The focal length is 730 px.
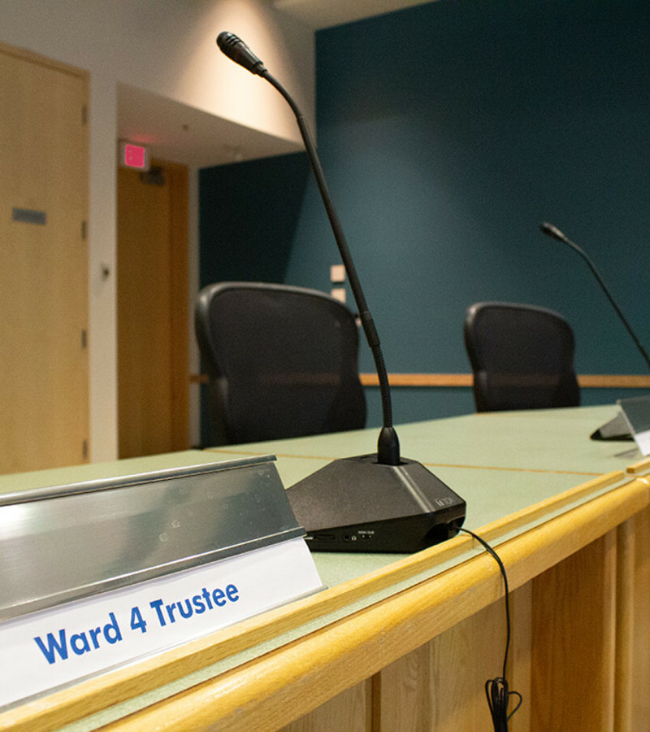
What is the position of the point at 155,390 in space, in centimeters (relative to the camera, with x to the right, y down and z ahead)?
(-124, 18, 532)

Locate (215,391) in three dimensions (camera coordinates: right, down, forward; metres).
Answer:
(-0.22, 0.05, 1.47)

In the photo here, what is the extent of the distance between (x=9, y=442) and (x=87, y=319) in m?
0.70

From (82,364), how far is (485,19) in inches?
120

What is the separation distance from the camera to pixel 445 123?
448cm

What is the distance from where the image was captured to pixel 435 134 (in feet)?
14.8

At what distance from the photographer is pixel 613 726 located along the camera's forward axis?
803 mm

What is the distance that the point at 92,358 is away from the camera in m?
3.52

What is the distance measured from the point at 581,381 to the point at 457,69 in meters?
2.04

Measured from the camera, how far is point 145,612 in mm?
336

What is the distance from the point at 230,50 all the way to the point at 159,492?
0.49 meters

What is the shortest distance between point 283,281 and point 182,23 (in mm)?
1803

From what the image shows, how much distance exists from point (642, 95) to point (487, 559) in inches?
157

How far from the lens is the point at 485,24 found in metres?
4.30

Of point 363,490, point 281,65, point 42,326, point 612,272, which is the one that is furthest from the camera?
point 281,65

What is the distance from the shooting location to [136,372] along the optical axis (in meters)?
5.19

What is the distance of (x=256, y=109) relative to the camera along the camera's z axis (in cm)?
445

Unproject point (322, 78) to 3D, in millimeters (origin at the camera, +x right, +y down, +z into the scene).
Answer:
(-19, -1947, 4918)

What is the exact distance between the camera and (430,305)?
14.8ft

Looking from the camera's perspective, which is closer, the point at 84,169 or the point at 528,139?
the point at 84,169

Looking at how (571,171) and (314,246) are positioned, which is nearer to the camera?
(571,171)

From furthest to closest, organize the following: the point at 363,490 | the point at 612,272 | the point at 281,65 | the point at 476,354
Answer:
the point at 281,65
the point at 612,272
the point at 476,354
the point at 363,490

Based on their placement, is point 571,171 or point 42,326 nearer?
point 42,326
